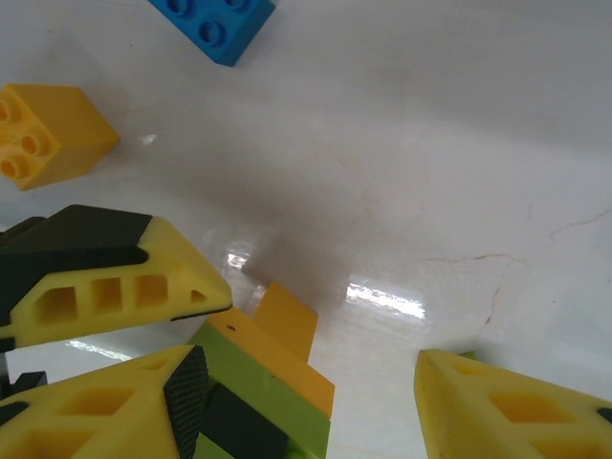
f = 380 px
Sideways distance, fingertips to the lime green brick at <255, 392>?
left 0.7 inches
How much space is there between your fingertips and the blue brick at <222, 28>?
5.0 inches
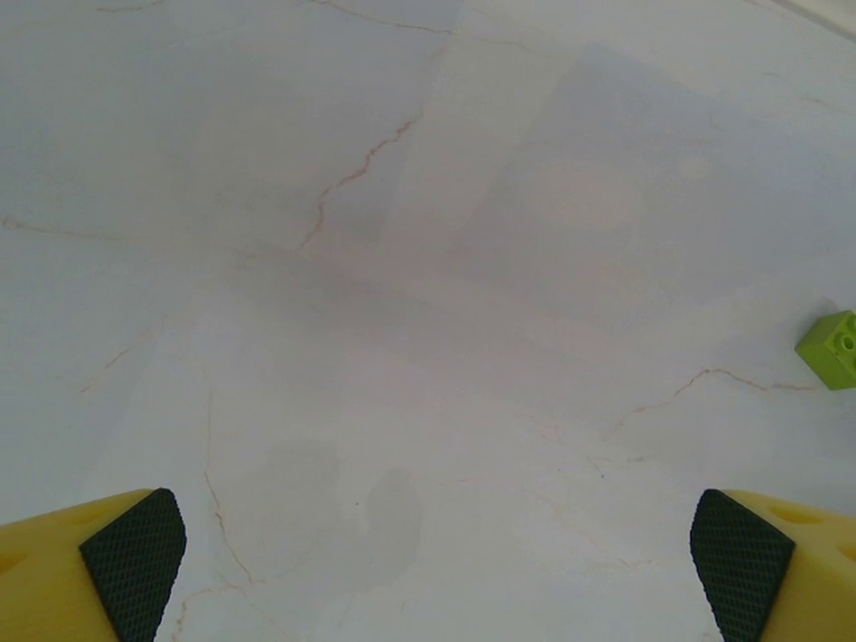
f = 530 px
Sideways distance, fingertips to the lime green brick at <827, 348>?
right 8.5 inches
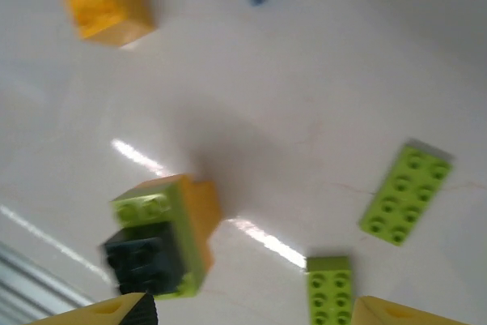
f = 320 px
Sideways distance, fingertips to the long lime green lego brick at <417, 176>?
right 4.1 inches
